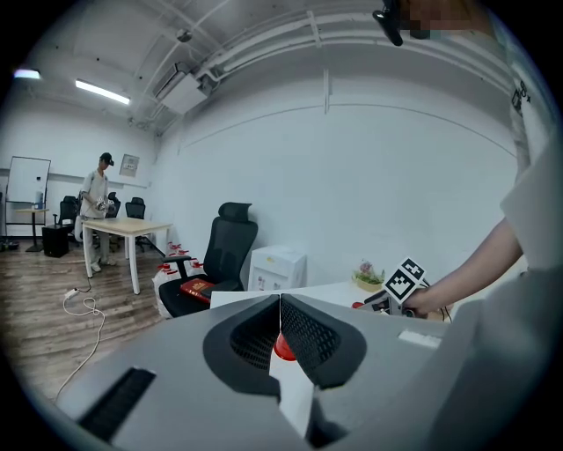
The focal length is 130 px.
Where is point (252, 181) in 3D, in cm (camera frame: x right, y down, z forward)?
(-26.5, -44.2, 122.4)

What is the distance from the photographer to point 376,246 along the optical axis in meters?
0.796

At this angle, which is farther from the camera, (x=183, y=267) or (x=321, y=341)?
(x=183, y=267)

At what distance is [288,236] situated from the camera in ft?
3.497

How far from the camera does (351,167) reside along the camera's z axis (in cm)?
86.8

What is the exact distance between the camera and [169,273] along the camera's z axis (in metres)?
0.939

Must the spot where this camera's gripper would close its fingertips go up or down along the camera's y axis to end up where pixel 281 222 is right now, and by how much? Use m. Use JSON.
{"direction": "up", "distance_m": 0.092}

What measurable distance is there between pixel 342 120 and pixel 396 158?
532 millimetres

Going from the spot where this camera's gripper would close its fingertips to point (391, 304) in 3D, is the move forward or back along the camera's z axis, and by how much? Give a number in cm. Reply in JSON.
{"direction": "forward", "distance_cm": 11.6}

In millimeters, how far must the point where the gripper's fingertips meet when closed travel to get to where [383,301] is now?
304

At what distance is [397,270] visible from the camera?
22.8cm

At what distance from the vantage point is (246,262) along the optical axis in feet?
4.011

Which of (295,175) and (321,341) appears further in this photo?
(295,175)

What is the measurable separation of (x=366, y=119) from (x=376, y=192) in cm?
64.0

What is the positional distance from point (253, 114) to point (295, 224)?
53.77 inches

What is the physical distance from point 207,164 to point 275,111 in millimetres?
1091

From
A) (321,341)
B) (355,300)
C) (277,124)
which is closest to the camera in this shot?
(321,341)

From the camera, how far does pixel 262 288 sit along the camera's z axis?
818mm

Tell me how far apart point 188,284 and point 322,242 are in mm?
1047

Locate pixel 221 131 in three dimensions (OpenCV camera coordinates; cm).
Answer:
(-79.9, -128.8, 148.3)

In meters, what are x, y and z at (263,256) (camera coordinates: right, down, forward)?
(-0.106, 0.185, 0.810)

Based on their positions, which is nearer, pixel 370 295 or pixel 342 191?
pixel 370 295

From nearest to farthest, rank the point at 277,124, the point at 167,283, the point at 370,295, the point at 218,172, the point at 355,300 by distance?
the point at 355,300
the point at 370,295
the point at 167,283
the point at 277,124
the point at 218,172

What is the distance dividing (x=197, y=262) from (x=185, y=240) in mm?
789

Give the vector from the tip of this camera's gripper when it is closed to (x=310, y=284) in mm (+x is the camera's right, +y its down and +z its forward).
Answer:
(222, 393, 871)

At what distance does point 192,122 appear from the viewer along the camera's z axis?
1.914m

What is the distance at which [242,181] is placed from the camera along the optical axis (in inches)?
50.41
